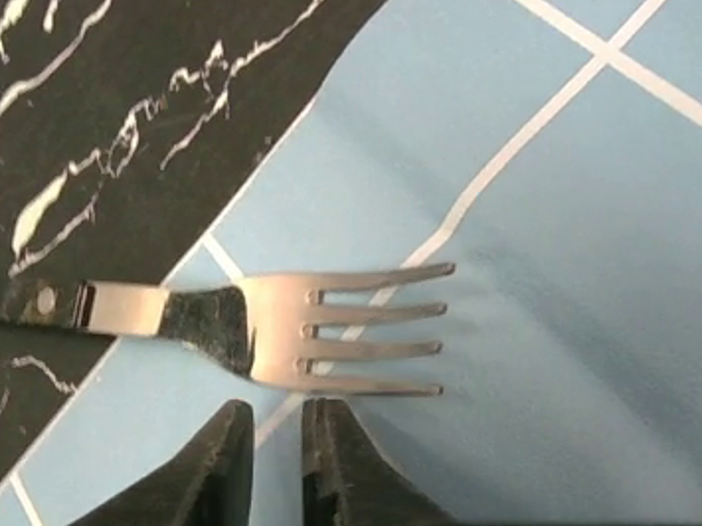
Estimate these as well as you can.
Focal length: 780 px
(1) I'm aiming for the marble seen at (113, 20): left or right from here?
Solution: Left.
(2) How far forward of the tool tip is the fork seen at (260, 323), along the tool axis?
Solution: 2.5 cm.
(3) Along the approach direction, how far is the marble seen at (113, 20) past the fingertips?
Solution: 12.1 cm.
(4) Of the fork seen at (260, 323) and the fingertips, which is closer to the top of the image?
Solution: The fork seen at (260, 323).
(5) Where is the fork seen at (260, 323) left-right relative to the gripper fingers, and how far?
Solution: Left 0.4 cm.
